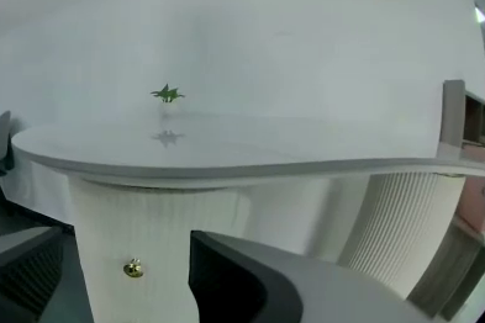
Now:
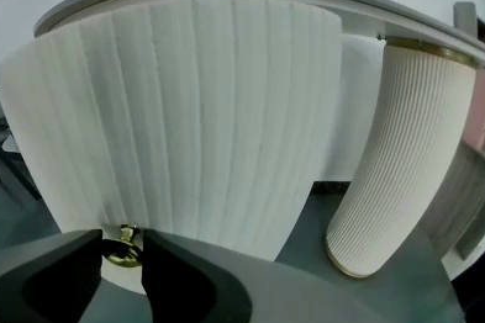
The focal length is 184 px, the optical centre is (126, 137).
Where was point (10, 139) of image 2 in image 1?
out of view
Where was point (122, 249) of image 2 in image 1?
moved
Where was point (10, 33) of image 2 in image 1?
[9, 79]
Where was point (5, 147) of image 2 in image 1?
out of view
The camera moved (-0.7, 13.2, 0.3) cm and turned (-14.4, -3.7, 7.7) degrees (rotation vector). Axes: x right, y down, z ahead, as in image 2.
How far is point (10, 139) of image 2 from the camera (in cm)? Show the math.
Match in image 1: out of view, so can't triangulate
Depth ≈ 146.1 cm
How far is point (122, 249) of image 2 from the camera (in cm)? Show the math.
Match in image 1: it moved, so can't triangulate
Depth ≈ 10.1 cm
